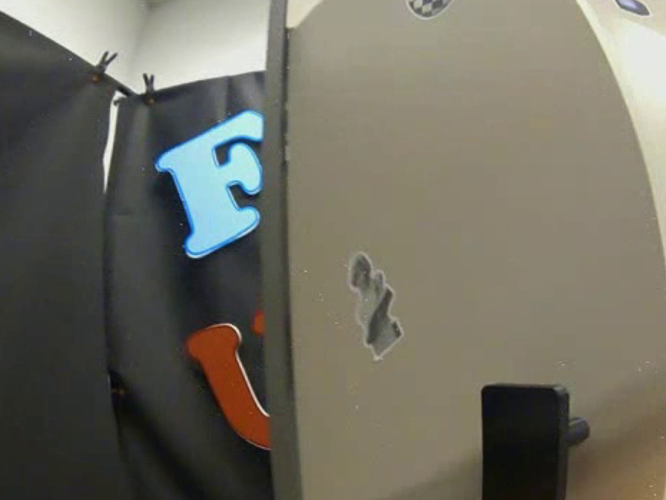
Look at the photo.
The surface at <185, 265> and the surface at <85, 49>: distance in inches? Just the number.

42.2

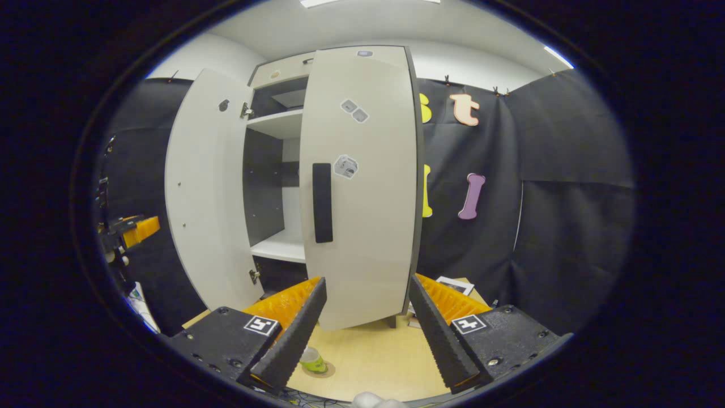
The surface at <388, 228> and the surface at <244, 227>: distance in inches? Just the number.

16.5

